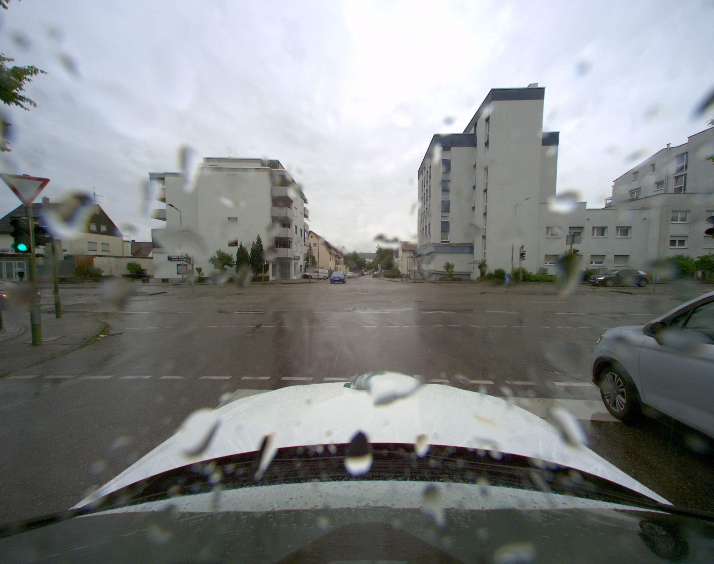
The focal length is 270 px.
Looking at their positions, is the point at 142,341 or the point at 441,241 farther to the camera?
the point at 441,241

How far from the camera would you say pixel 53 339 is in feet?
24.3

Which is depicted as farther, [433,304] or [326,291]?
[326,291]

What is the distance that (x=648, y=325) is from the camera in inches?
99.8

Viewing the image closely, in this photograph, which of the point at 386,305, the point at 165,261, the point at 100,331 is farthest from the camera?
the point at 165,261

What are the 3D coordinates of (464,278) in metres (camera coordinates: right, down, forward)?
(14.25, -0.29, 37.13)

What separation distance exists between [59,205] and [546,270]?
38.2 meters

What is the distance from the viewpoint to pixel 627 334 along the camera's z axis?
2.86 m

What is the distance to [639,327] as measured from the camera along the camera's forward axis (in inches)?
103

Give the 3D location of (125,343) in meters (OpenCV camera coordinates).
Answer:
(-6.27, 1.65, 7.07)

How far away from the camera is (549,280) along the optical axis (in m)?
28.5

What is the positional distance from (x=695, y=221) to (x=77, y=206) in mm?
49916

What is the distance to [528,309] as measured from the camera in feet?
42.1

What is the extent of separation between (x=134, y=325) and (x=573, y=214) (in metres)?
40.4

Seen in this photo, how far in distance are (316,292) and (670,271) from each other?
3617cm

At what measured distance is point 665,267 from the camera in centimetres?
2847

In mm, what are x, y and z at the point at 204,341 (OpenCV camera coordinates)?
(-4192, 1596, 7093)

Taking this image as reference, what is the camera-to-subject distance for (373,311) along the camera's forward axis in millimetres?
12402

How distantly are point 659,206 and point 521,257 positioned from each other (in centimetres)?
1738

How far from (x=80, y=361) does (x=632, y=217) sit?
4580 cm

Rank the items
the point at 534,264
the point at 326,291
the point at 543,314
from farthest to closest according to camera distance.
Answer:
the point at 534,264 → the point at 326,291 → the point at 543,314

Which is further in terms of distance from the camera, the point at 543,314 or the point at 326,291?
the point at 326,291

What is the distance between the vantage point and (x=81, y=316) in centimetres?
1184
